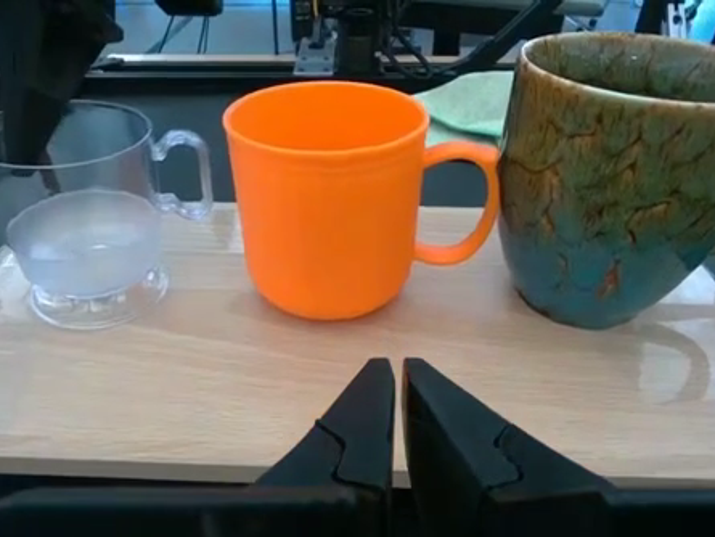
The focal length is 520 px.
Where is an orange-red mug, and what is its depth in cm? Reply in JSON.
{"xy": [317, 270], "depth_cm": 21.8}
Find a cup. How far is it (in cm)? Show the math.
Location: (77, 206)
Edge pixels: (67, 109), (153, 305)
Apparent size = sqrt((153 - 67)**2 + (305 - 109)**2) = 214 px
Actual size ~ 9.9 cm
Depth = focal length * actual size / apparent size = 520 * 9.9 / 214 = 24.1 cm
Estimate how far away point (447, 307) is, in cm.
24.9
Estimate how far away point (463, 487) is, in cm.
6.7
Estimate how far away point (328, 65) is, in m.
0.649
